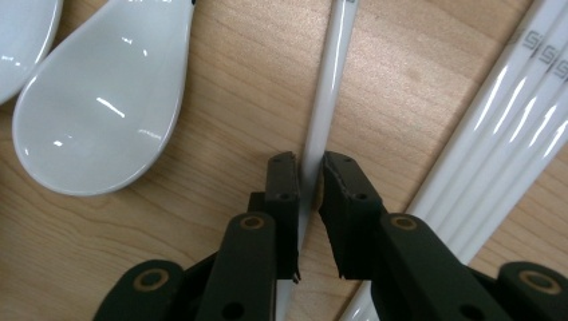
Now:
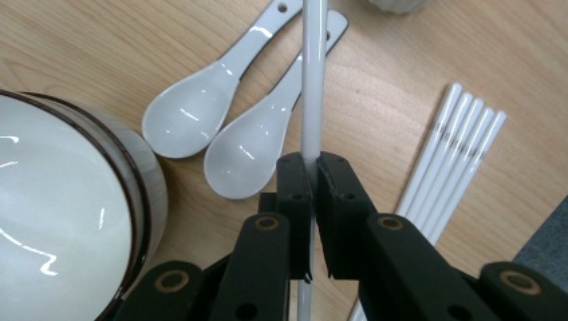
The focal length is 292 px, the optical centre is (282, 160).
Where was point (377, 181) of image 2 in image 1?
[377, 138]
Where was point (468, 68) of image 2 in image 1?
out of view
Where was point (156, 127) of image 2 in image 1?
out of view
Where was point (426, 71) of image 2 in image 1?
out of view
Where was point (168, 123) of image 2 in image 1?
out of view
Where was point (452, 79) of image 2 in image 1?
out of view
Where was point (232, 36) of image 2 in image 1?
out of view
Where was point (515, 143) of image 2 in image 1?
out of view
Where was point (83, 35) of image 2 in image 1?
out of view
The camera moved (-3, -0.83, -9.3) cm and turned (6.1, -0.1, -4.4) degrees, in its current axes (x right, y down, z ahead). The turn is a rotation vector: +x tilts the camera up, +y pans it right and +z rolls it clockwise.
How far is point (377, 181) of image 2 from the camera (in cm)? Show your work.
Same point in image 1: (377, 138)
Lens distortion: small
Corrected for the turn = (377, 138) rotated by (-6.1, 0.1, 4.4) degrees = (378, 176)
Shift in y = 176 - 181 = -5 px, too small to triangulate
Estimated depth ≈ 20.0 cm
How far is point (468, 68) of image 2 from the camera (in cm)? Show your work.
Same point in image 1: out of view, so can't triangulate
Estimated depth ≈ 19.0 cm
